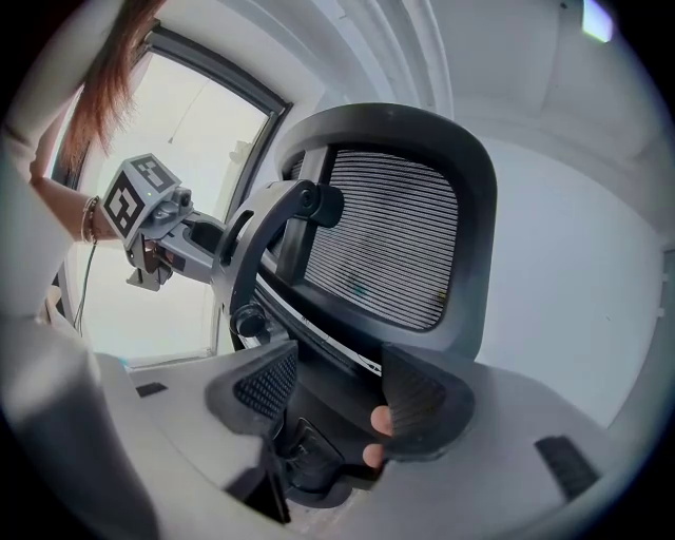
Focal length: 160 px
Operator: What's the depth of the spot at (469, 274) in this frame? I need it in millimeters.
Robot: 85mm
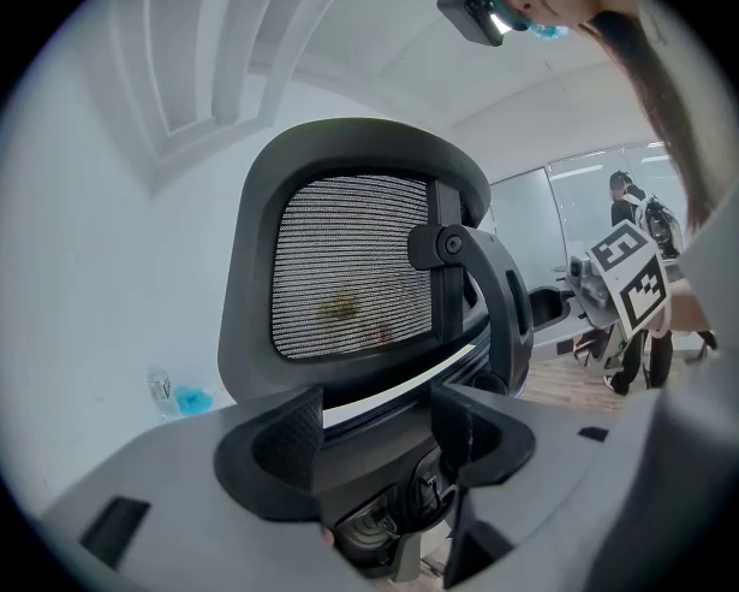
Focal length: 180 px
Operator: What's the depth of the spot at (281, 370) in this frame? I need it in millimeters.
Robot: 94mm
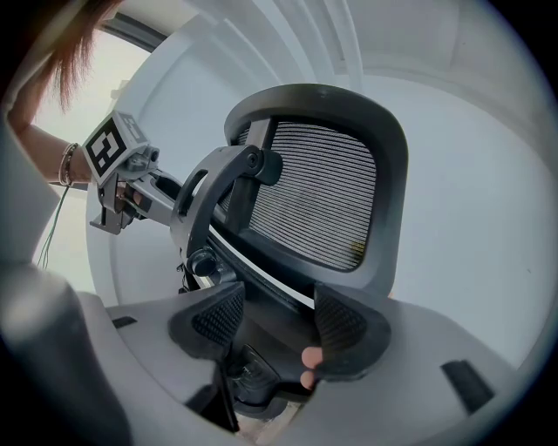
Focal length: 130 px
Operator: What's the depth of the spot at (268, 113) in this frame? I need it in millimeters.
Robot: 110mm
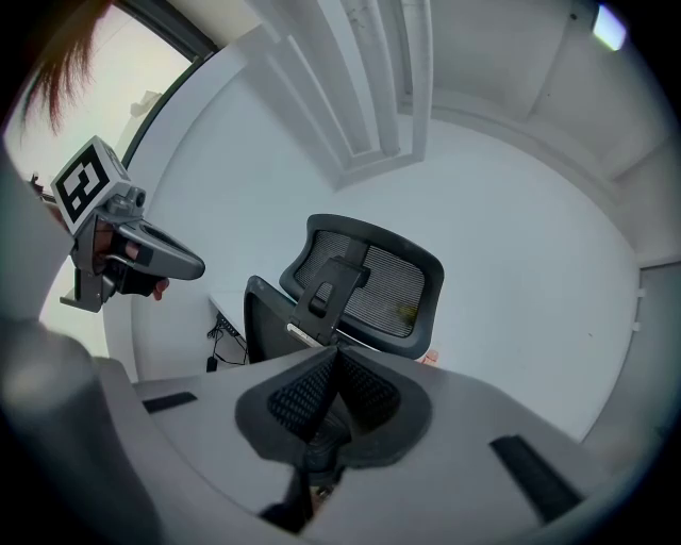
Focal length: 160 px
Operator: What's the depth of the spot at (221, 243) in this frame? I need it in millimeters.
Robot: 553mm
